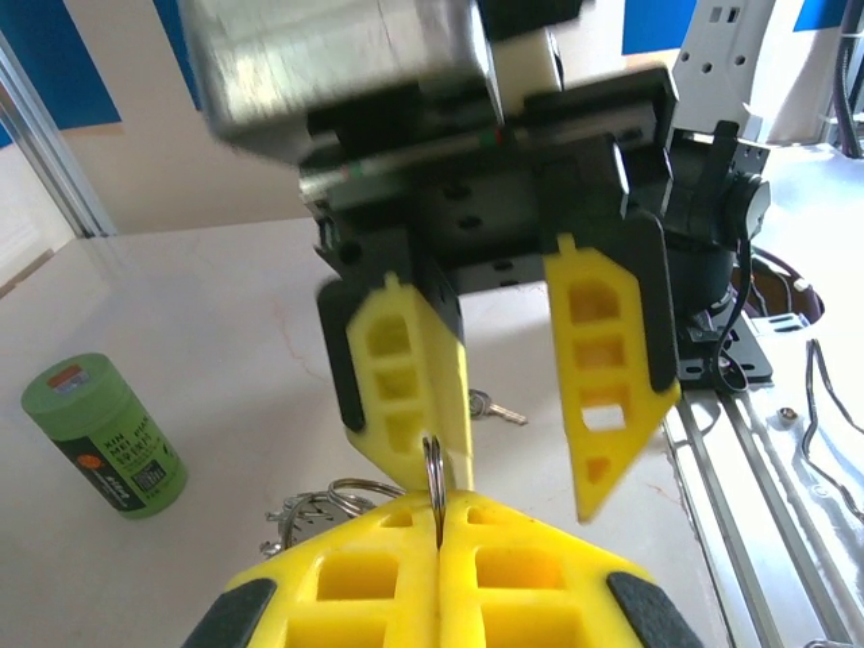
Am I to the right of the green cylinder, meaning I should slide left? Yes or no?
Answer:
Yes
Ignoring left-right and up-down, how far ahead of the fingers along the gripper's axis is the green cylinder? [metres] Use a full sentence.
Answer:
Measured along the approach axis, the fingertips are short of the green cylinder by 0.18 m.
